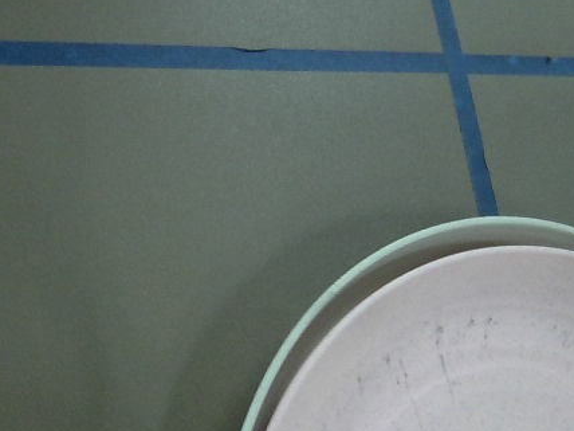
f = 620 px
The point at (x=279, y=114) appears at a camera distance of 261 mm.
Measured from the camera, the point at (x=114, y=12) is 252 mm away.
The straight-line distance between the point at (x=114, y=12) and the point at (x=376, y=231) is 137 mm.
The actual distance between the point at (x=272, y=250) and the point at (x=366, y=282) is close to 38 mm.
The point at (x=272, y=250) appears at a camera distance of 242 mm.
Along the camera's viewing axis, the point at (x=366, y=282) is 234 mm out.
